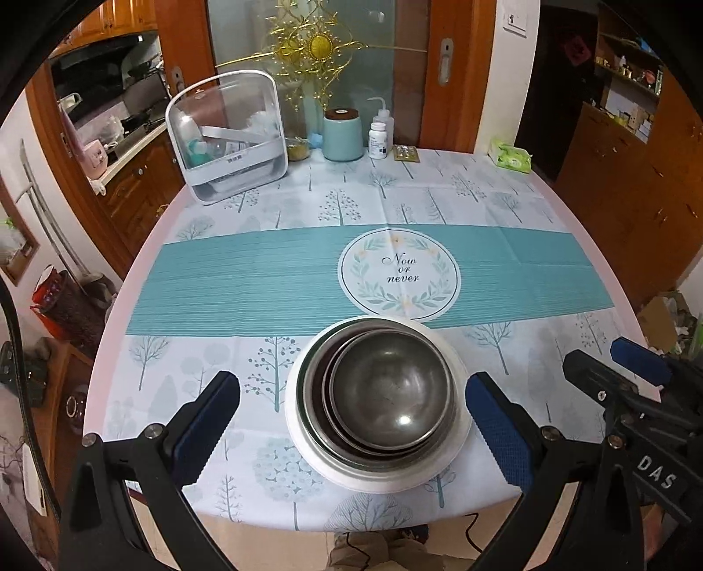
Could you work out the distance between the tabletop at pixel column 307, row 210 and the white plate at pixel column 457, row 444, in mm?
487 mm
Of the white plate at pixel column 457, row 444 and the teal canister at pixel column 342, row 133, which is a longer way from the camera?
The teal canister
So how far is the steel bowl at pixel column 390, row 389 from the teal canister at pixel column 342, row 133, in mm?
614 mm
